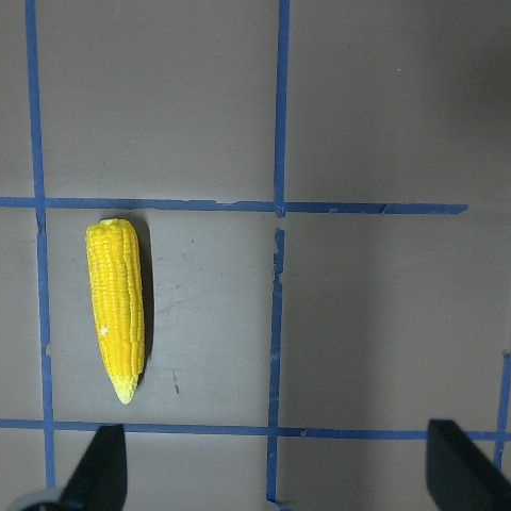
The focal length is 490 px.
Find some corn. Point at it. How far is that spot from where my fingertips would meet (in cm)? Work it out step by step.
Where the fingertips would meet: at (272, 434), depth: about 16.0 cm
Corn: at (111, 238), depth: about 45.9 cm
Ahead = object depth - fingertip depth = 45.9 - 16.0 = 29.9 cm
Right of the fingertips: about -12.6 cm
Down from the fingertips: about -7.5 cm
Straight-line distance = sqrt(ahead^2 + right^2 + down^2) = sqrt(29.9^2 + (-12.6)^2 + (-7.5)^2) = 33.3 cm
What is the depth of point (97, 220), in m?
0.498
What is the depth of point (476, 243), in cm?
49.1
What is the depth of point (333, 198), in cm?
48.7
